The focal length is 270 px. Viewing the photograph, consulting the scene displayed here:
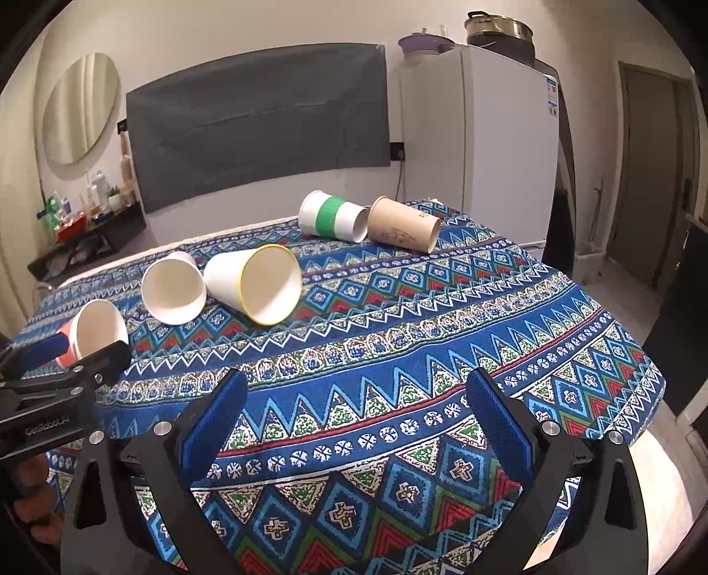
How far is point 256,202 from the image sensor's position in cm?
108.2

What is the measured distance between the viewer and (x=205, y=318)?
0.860ft

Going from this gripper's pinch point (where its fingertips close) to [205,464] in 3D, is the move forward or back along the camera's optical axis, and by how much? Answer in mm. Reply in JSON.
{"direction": "back", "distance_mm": 64}

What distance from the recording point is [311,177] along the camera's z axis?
1.086 meters

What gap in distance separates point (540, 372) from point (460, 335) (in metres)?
0.079

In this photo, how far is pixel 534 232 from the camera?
911 mm

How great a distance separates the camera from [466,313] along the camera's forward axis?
0.248 meters

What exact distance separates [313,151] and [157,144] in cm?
70.5

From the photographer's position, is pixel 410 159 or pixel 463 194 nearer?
pixel 463 194

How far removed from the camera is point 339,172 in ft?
3.629

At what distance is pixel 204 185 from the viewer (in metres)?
0.971

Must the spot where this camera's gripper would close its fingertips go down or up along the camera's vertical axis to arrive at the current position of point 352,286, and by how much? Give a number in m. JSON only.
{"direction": "up", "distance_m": 0.046}

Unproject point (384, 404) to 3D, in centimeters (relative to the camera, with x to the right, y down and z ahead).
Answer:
(2.1, 7.4, 17.3)

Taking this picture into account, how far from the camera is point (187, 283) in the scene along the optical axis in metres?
0.262

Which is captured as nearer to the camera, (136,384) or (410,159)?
(136,384)

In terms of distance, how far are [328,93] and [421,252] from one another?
3.150 feet

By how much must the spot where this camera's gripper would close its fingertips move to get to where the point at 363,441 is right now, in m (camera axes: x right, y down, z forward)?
(0.005, 0.053, 0.020)

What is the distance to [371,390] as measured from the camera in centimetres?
18.4

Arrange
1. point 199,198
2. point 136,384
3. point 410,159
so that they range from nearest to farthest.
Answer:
point 136,384, point 199,198, point 410,159

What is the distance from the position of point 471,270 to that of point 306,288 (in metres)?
0.203

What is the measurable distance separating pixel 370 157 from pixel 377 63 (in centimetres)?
46.1

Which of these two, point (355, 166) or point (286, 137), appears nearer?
point (286, 137)

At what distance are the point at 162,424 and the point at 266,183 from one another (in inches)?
45.38

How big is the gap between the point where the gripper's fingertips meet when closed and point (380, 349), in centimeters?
9.2

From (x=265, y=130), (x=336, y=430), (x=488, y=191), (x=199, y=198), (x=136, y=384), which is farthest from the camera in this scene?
(x=199, y=198)

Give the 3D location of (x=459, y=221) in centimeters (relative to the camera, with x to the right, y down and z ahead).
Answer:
(19.2, -13.1, 45.2)

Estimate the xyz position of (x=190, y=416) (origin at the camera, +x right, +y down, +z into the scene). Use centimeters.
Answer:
(-5.4, 4.0, 7.2)
